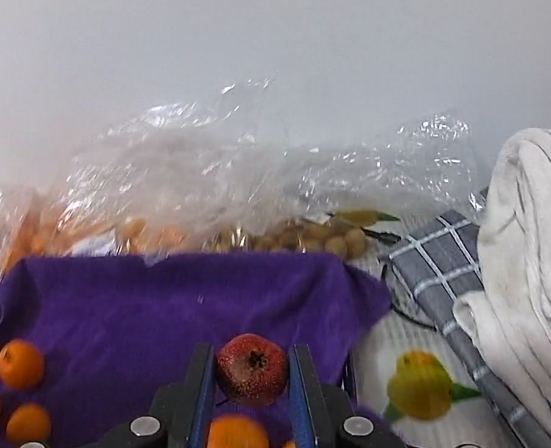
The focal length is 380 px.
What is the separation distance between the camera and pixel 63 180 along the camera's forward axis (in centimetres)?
38.1

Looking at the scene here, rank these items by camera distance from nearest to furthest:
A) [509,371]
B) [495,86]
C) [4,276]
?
[509,371]
[4,276]
[495,86]

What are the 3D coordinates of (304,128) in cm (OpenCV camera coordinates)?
(3.1, -10.1, 38.6)

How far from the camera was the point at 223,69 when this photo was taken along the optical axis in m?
0.368

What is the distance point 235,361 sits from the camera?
10.7cm

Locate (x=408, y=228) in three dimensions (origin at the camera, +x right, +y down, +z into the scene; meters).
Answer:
(0.135, 0.003, 0.363)

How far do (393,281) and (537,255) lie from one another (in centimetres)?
14.0

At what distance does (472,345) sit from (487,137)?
0.943 feet

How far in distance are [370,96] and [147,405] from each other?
1.191 ft

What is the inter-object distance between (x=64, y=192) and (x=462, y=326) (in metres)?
0.404

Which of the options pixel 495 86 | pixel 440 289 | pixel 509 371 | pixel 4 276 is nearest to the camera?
pixel 509 371

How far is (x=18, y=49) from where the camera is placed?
33.2 centimetres

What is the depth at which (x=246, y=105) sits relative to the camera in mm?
326

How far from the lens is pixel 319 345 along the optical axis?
0.855 ft

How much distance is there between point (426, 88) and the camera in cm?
37.8

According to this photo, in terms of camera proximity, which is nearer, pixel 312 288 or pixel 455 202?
pixel 312 288

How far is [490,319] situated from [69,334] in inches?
13.49

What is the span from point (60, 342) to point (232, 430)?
0.620 ft

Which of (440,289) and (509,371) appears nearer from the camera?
(509,371)

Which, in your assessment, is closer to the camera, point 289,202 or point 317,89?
point 289,202

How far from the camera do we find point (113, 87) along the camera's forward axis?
1.212ft

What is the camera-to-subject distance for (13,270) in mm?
318

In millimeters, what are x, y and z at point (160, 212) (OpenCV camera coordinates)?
(-115, -13, 364)
